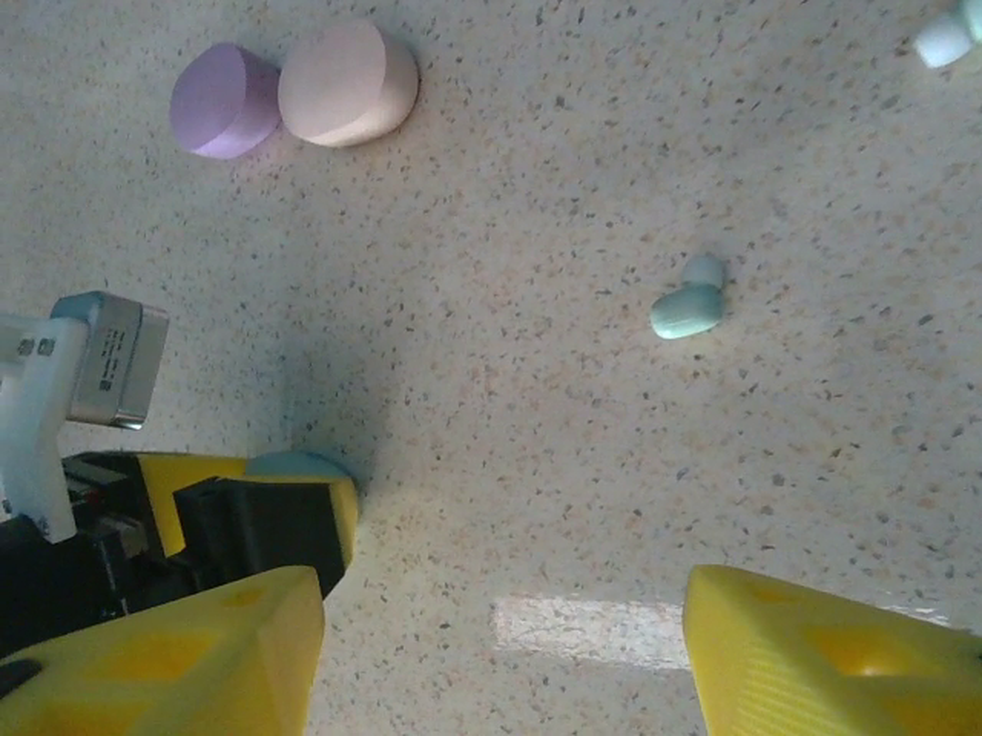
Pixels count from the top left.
If you were aiming the camera, would you swing it left or right to put the pale green earbud @ (686, 304) dead centre?
Right.
Would a gripper entering from the right border of the photo reach the pale green earbud @ (686, 304) sooner than one entering from the left border?
Yes.
If the camera pans steadily, which direction, right or left, keeps the purple case @ (224, 100) in view the longest?
Left.
